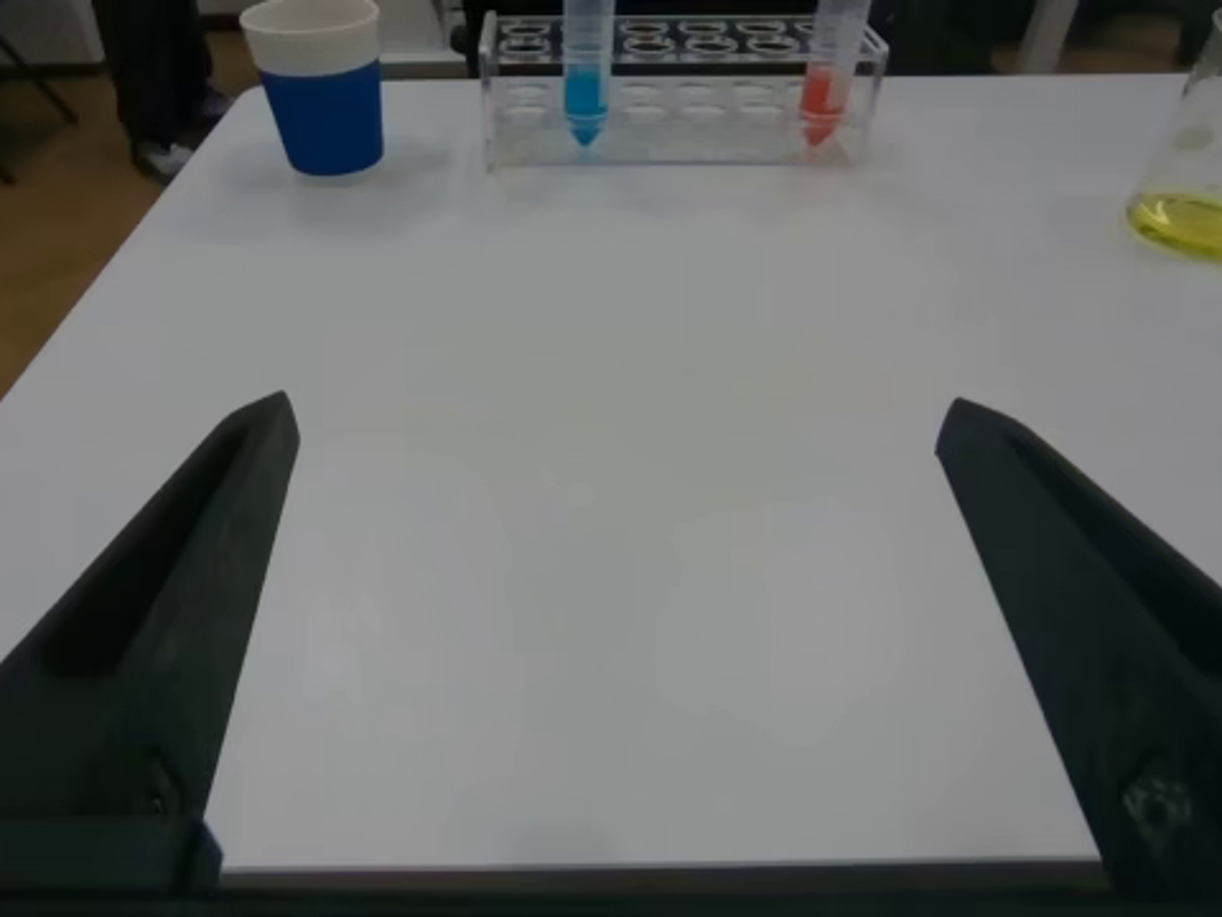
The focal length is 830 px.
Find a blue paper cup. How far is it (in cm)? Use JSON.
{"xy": [309, 36], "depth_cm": 43.5}
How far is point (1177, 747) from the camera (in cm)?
7.9
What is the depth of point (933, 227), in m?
0.46
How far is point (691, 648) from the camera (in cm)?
26.3
